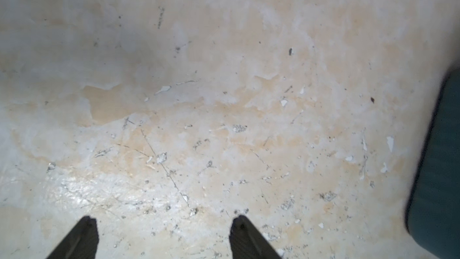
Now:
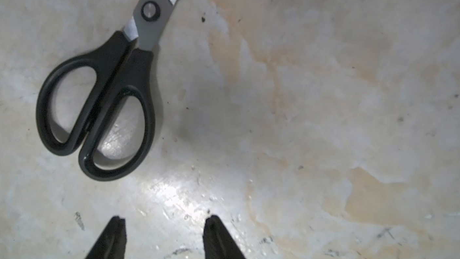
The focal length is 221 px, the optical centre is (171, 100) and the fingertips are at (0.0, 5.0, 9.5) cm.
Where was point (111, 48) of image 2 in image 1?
out of view
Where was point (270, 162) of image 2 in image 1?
[21, 108]
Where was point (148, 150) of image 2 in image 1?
out of view
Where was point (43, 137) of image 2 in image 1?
out of view
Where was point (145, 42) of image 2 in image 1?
out of view
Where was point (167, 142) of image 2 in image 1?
out of view
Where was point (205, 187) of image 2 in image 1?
out of view
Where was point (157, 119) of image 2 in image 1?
out of view
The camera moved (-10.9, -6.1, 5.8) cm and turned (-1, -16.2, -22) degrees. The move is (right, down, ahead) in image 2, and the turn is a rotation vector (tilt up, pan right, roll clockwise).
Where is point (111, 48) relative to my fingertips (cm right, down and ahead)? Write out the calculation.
Same point in image 1: out of view, so can't triangulate
Estimated depth ≈ 11.4 cm
Right of the camera ≈ -3.1 cm
Down from the camera ≈ -2.5 cm
Offset = (right, down, depth) - fingertips = (-3.1, -2.5, 11.4) - (0.0, 5.0, 9.5) = (-3.1, -7.5, 1.9) cm
If I closed now, would that point be between the fingertips? no
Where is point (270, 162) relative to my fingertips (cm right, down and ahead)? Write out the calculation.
Same point in image 1: (21, 108)
Lens distortion: small
With the camera's turn undone = (21, 108) rotated by (1, 16.2, 22) degrees = (105, 65)
Disparity in x = 105 - 270 = -165 px
Pixels from centre = 105 - 171 = -66 px
Depth = (focal length * move right - pixels from centre * move ahead) / disparity = (221 * (-10.9) - (-66) * 5.8) / (-165) = (-2408.9 - (-382.8)) / (-165) = -2026.1 / (-165) = 12.3 cm
Right of the camera ≈ 5.6 cm
Down from the camera ≈ 3.3 cm
Offset = (right, down, depth) - fingertips = (5.6, 3.3, 12.3) - (0.0, 5.0, 9.5) = (5.6, -1.7, 2.8) cm
If I closed now, would that point be between the fingertips? no
